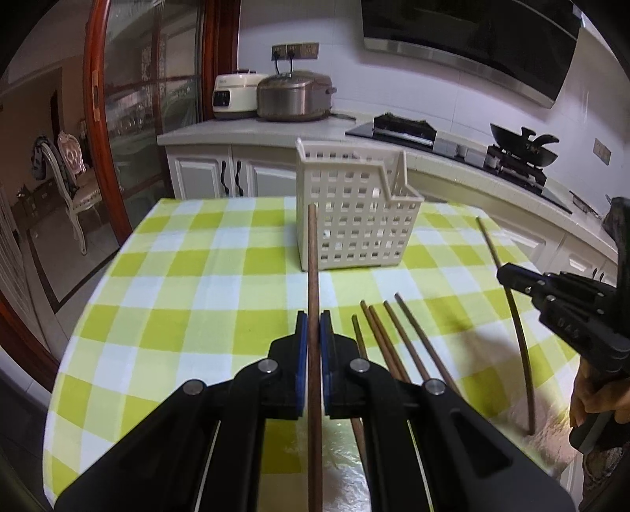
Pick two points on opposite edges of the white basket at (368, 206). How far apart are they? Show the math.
Actual span ≈ 16.0 cm
Opposite edges: (360, 145), (360, 266)
Apparent span = 266 - 145 = 121 px
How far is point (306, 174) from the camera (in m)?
0.23
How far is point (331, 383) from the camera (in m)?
0.07
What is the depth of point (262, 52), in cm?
93.2
